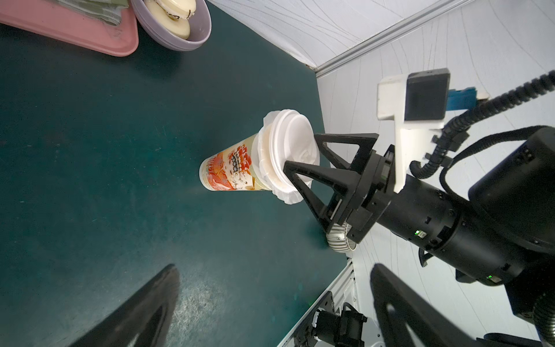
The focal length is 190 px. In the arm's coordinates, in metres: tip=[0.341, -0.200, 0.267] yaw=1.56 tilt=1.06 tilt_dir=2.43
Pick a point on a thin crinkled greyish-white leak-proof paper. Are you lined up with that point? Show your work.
Thin crinkled greyish-white leak-proof paper: pixel (288, 199)
Going straight down, the gripper lands at: (131, 245)
Offset right in the picture: about 0.105 m
Offset up in the picture: about 0.051 m
Picture right, in the arm's axes = (cos(yaw), sin(yaw)) = (cos(1.56), sin(1.56)) = (0.011, 1.000)
Picture up, in the arm's axes = (-sin(yaw), cos(yaw)) = (-1.000, 0.011)
Move = offset right * picture right + offset up * picture up = 0.105 * (0.011, 1.000) + 0.051 * (-1.000, 0.011) = (-0.050, 0.106) m
Target = tip + move = (0.341, -0.200) + (-0.050, 0.106) = (0.291, -0.094) m
Length of the move = sqrt((-0.050)^2 + 0.106^2) = 0.117 m
Lined up (within 0.02 m)? 0.117 >= 0.02, so no
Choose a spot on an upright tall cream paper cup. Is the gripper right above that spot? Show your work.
Upright tall cream paper cup: pixel (231, 171)
Going straight down, the gripper lands at: (131, 245)
Offset right in the picture: about 0.079 m
Offset up in the picture: about 0.093 m
Picture right, in the arm's axes = (cos(yaw), sin(yaw)) = (cos(1.56), sin(1.56)) = (0.011, 1.000)
Picture up, in the arm's axes = (-sin(yaw), cos(yaw)) = (-1.000, 0.011)
Move = offset right * picture right + offset up * picture up = 0.079 * (0.011, 1.000) + 0.093 * (-1.000, 0.011) = (-0.092, 0.080) m
Target = tip + move = (0.341, -0.200) + (-0.092, 0.080) = (0.249, -0.120) m
Length of the move = sqrt((-0.092)^2 + 0.080^2) = 0.122 m
Lined up (within 0.02 m)? 0.122 >= 0.02, so no
